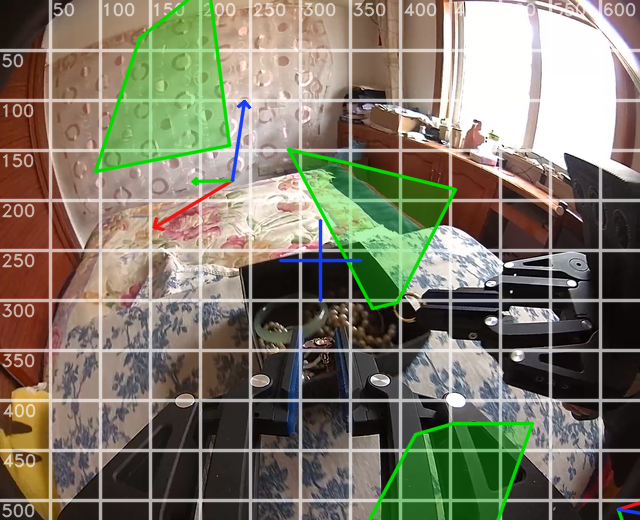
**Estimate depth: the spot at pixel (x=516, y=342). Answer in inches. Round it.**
4 inches

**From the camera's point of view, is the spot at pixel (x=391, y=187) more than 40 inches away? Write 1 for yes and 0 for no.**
1

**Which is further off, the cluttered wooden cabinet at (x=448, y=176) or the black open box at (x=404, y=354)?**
The cluttered wooden cabinet

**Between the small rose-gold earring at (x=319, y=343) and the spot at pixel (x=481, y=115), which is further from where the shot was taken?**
The spot at pixel (x=481, y=115)

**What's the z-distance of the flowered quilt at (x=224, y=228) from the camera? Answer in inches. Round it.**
36 inches

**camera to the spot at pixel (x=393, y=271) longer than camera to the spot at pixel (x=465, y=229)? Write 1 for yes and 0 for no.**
0

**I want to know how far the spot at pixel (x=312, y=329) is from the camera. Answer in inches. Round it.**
8 inches

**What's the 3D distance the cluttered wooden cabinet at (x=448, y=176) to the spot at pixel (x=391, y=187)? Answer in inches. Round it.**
20 inches

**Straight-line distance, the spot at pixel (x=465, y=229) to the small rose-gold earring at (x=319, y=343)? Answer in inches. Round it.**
56 inches

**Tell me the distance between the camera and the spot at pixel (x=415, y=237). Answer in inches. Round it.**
15 inches

